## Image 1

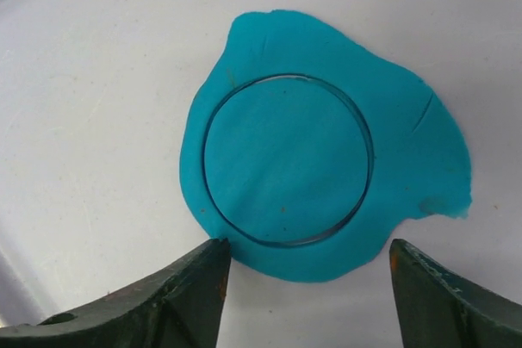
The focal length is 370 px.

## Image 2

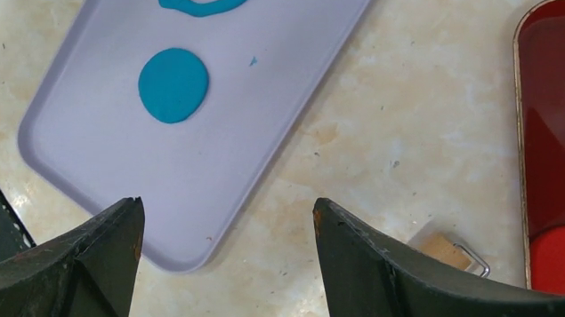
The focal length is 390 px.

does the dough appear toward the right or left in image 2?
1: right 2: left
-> 2: left
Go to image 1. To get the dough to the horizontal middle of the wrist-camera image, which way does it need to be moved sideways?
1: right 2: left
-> 2: left
